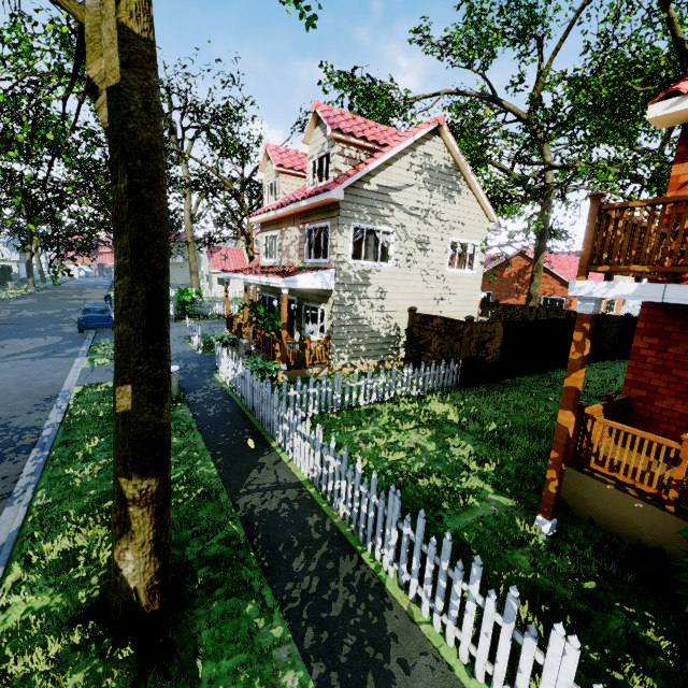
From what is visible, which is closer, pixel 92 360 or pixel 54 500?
pixel 54 500

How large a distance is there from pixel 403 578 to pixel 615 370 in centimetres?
1669

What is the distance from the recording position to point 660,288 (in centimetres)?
386

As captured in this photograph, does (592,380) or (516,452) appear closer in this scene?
(516,452)

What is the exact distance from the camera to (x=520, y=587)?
421cm

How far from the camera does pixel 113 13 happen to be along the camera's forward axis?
2.88 m

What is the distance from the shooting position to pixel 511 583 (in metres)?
4.26

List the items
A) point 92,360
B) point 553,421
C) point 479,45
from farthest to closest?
point 479,45 → point 92,360 → point 553,421

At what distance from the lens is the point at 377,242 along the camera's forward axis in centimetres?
1745

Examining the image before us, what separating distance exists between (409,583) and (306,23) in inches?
368

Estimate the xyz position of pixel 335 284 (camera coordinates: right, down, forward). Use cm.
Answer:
(-28, -210, 1209)

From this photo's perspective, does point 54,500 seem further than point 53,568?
Yes

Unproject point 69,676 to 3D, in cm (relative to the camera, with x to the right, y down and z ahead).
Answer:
(-260, 315, 326)

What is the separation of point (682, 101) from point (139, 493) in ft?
30.1

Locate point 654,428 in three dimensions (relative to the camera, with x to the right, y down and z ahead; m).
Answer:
(5.70, 1.55, 6.32)

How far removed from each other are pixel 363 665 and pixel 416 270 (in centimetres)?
1252

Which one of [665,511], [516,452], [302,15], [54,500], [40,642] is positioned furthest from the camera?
[516,452]

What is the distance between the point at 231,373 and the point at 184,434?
3212mm

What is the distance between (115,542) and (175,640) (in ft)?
3.90

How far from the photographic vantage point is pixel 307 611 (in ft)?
12.9

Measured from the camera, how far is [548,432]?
866cm

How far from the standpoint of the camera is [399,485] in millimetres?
6297

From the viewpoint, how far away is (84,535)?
490 cm
